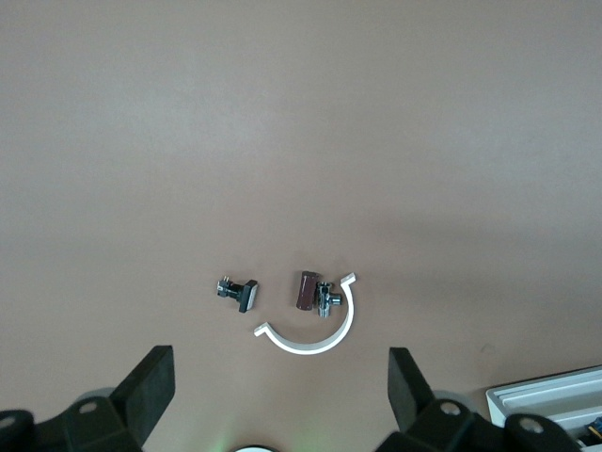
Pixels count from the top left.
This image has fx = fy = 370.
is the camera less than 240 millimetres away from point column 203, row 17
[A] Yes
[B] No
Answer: B
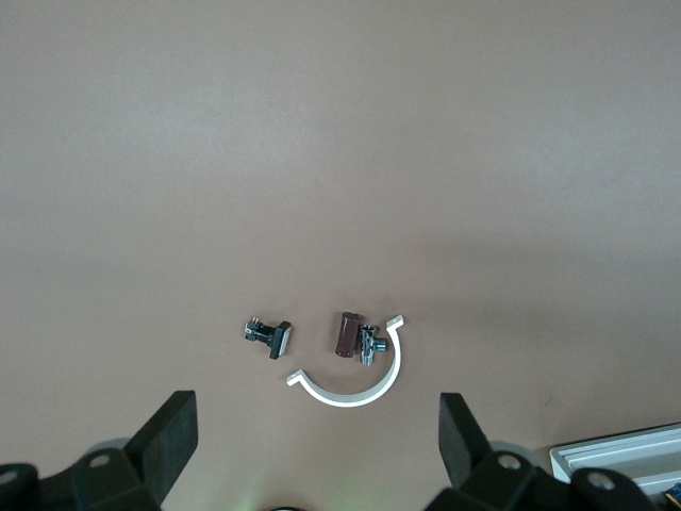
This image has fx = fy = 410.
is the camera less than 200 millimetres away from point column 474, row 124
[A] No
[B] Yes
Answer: A
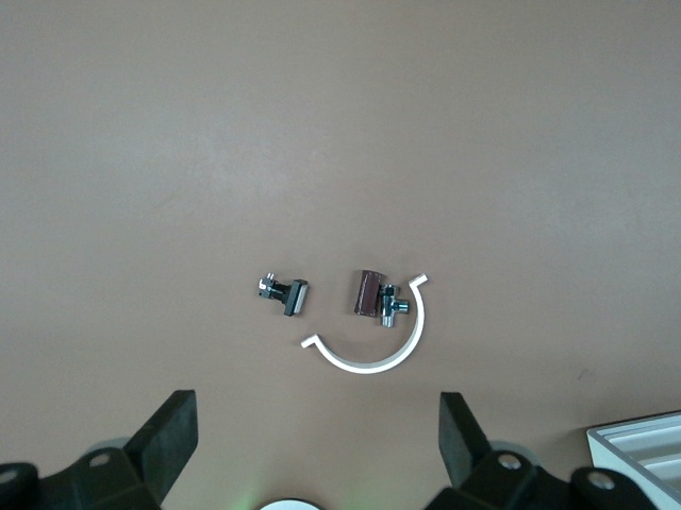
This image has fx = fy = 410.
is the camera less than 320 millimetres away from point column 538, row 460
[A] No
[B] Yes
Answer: A
